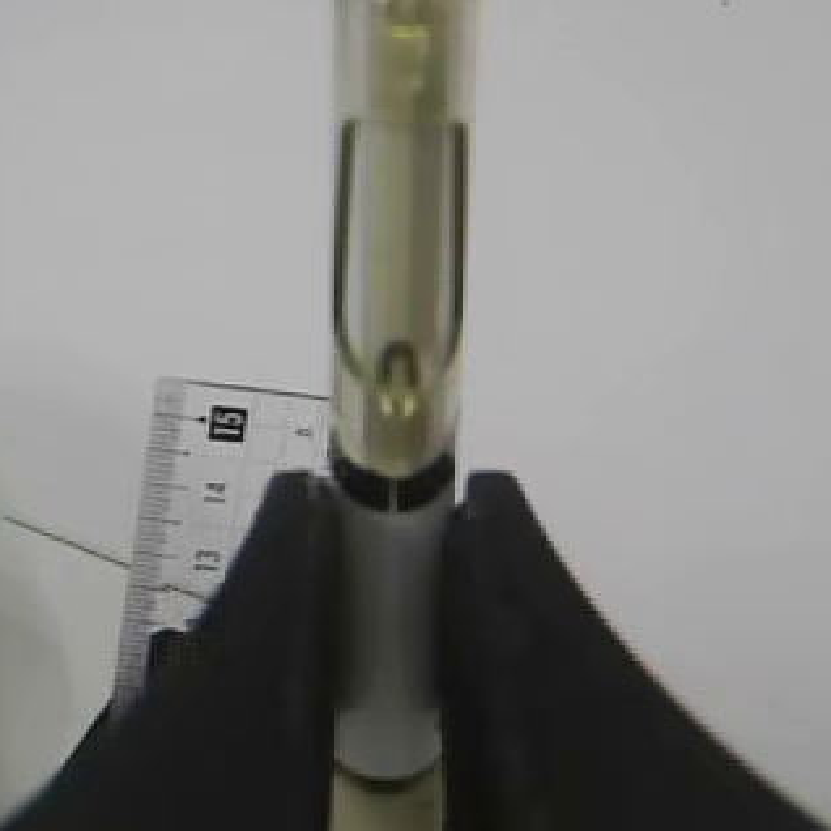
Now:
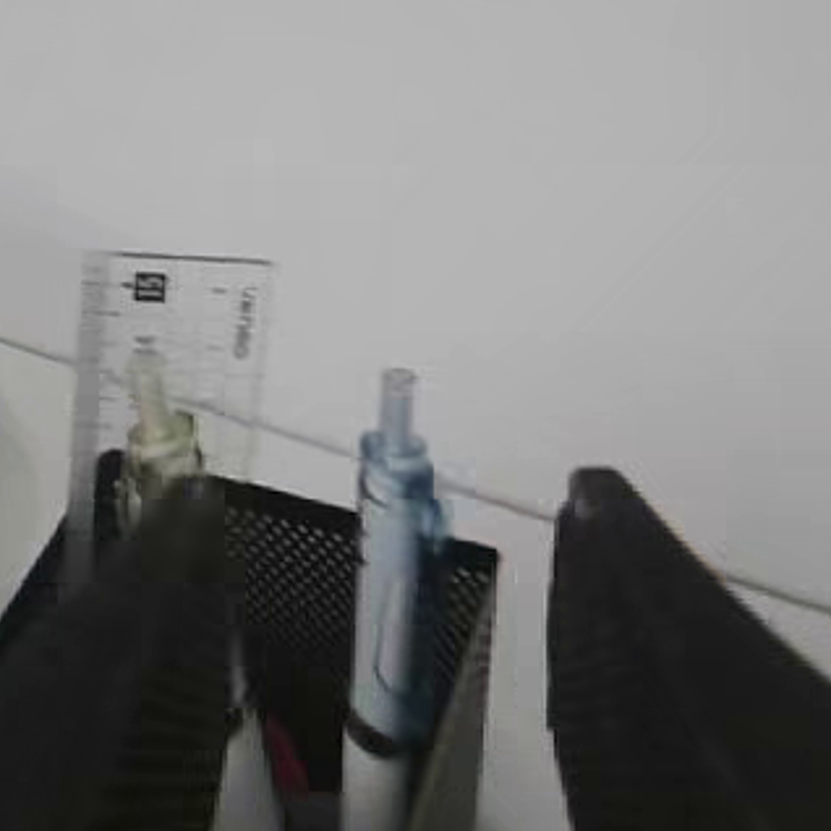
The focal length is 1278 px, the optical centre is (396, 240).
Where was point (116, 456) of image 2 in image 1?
[170, 634]
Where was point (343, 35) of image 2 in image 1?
hidden
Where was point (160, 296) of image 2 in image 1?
[238, 435]
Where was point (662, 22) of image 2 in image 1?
[750, 234]
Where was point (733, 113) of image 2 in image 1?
[830, 327]
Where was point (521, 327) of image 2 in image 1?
[608, 541]
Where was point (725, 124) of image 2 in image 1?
[822, 337]
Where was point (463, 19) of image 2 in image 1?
[543, 223]
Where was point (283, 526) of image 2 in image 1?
hidden
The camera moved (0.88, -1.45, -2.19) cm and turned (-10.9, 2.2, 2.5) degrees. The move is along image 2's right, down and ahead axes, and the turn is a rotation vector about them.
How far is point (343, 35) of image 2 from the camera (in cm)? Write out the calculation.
Same point in image 1: hidden, so can't triangulate
Estimated depth ≈ 50.4 cm
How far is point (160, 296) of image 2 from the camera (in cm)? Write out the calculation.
Same point in image 1: (238, 435)
Lens distortion: small
Without the rotation = (238, 435) rotated by (10.9, -2.2, -2.5) degrees = (193, 199)
Parallax in y = 199 − 296 = -97 px
Pixels from centre = 199 − 240 = -41 px
Depth = (focal length × move down − pixels from centre × move ahead) / parallax = (1278 × (-1.45) − (-41) × (-2.19)) / (-97) = (-1853.1 − 89.79) / (-97) = -1942.89 / (-97) = 20.0 cm
